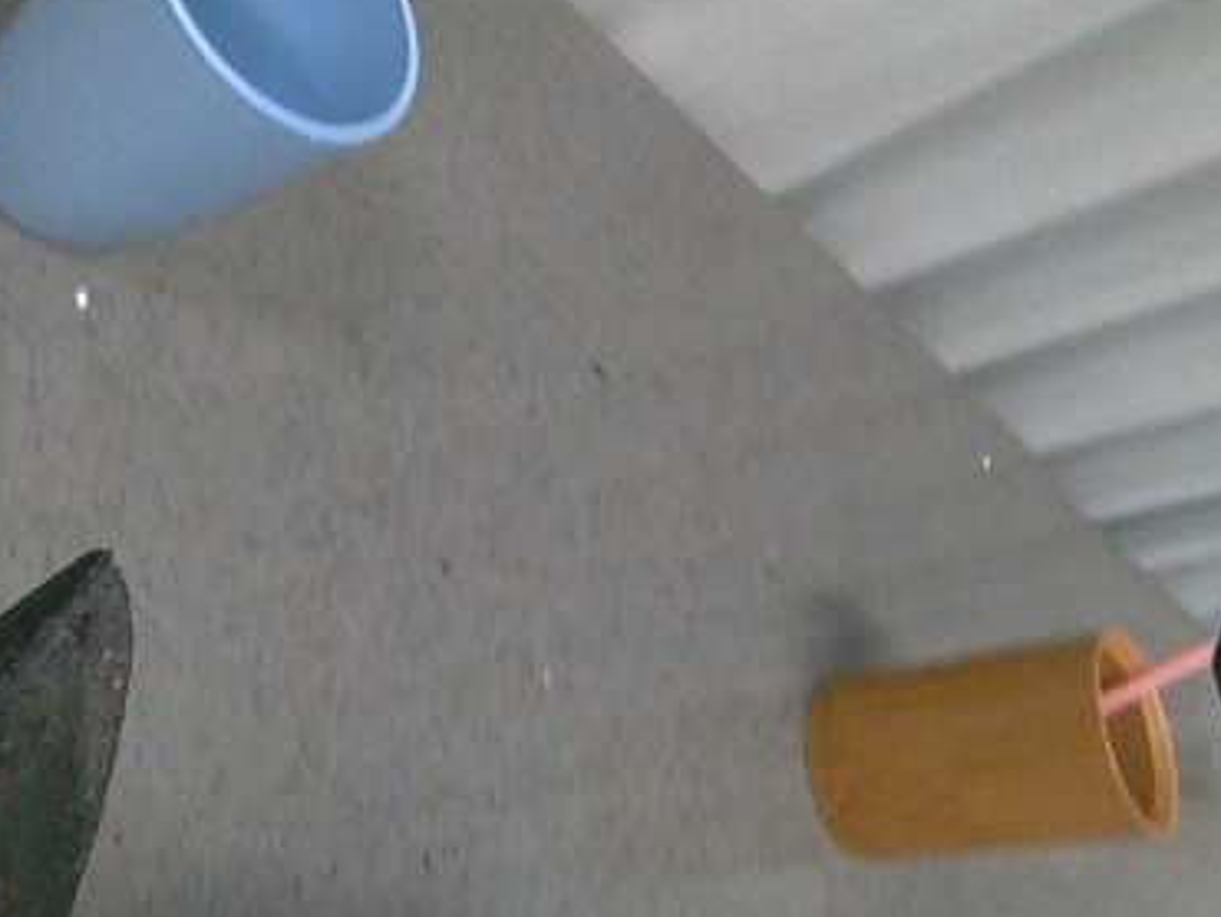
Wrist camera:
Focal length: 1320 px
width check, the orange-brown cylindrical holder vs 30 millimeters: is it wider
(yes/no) Yes.
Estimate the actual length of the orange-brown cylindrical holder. In real life, the orange-brown cylindrical holder is about 144 millimeters long.
